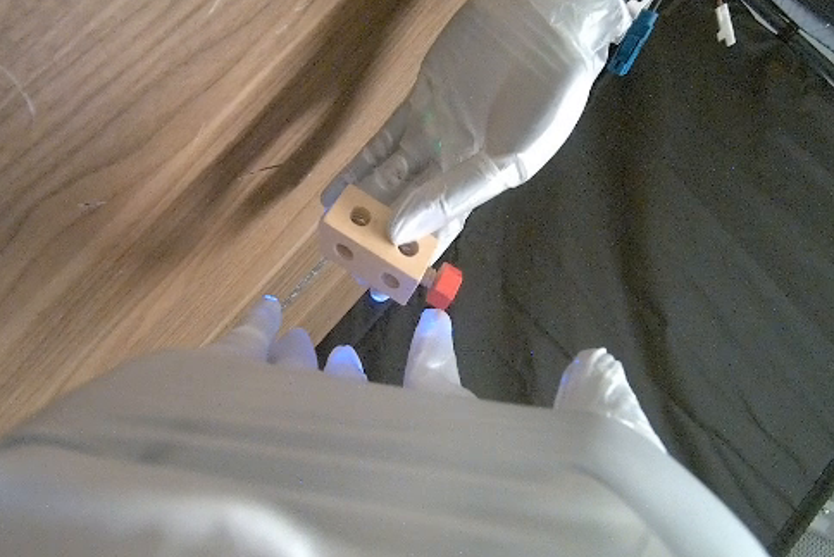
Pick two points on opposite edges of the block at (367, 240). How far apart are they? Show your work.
Real size: about 6.4 cm
Edge pixels: (326, 214), (421, 276)
Size in the image = sqrt((421 - 326)^2 + (276 - 214)^2) = 113 px
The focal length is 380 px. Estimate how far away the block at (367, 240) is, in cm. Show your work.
Distance = focal length * real size / size in the image = 380 * 6.4 / 113 = 21.5 cm
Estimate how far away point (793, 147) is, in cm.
76.3
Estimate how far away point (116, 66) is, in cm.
15.9
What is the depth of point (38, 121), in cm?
15.1
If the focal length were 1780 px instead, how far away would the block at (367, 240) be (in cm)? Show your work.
Distance = focal length * real size / size in the image = 1780 * 6.4 / 113 = 100.8 cm
